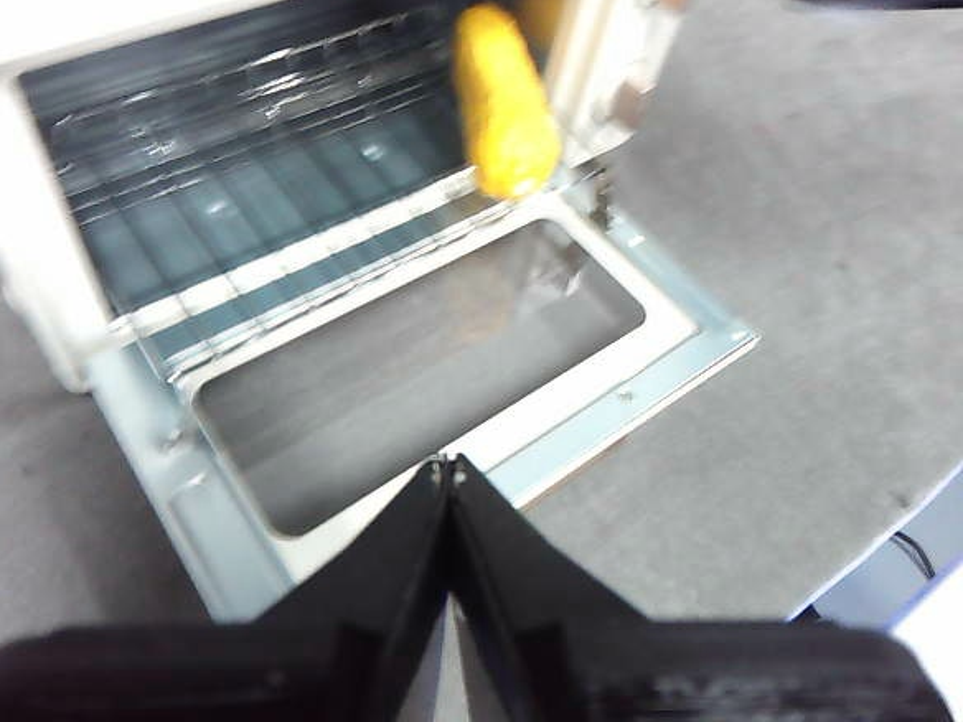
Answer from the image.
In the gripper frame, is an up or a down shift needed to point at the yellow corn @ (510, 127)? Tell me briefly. Move up.
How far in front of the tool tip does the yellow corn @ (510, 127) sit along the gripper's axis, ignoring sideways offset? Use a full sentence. The gripper's remaining advance to be level with the yellow corn @ (510, 127) is 292 mm.
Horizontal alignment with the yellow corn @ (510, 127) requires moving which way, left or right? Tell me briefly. Measured against the claw, the yellow corn @ (510, 127) lies right.
